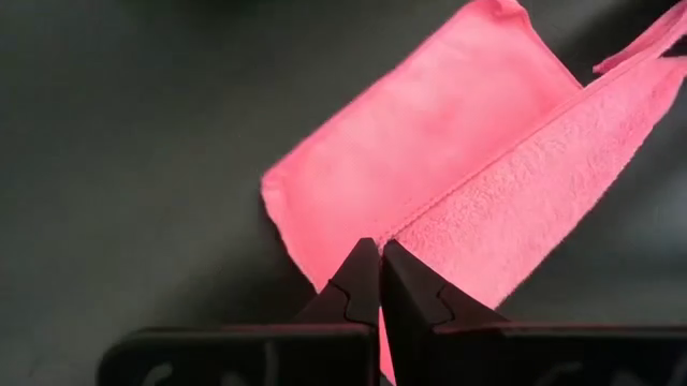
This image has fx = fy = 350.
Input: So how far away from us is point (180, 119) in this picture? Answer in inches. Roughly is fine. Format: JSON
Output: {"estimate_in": 8}
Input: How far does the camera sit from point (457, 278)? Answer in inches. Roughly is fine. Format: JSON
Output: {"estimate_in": 6}
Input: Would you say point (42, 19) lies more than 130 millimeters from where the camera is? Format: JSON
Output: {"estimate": true}
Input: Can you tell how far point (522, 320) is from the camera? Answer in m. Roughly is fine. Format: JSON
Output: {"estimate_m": 0.24}
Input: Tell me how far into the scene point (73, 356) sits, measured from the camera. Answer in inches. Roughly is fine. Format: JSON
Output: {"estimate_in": 7}
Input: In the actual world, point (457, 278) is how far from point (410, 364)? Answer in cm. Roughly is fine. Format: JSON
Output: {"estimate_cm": 10}
